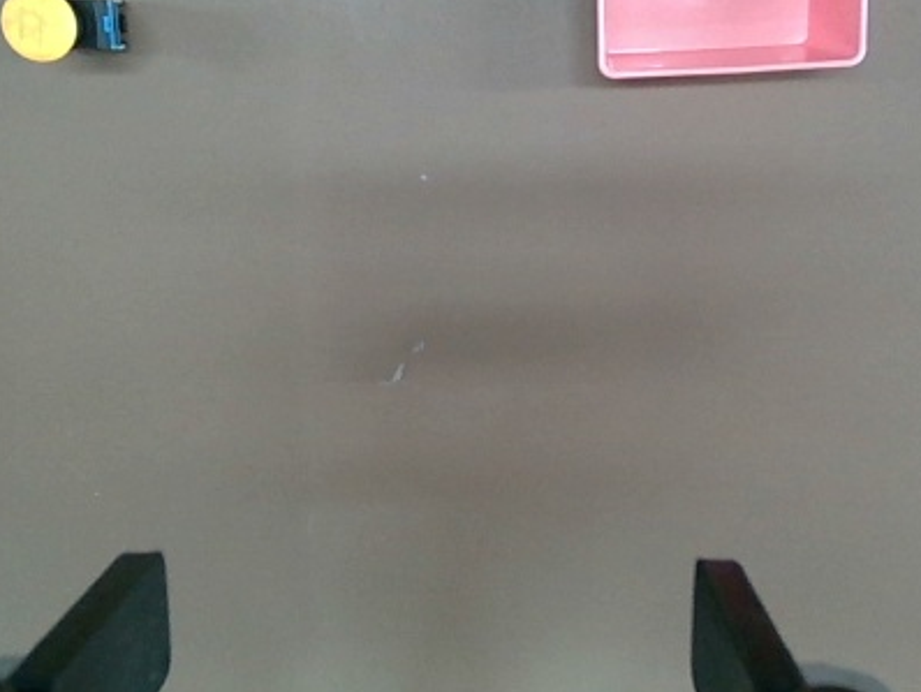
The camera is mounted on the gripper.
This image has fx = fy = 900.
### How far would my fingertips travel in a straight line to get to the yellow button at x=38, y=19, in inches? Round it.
17

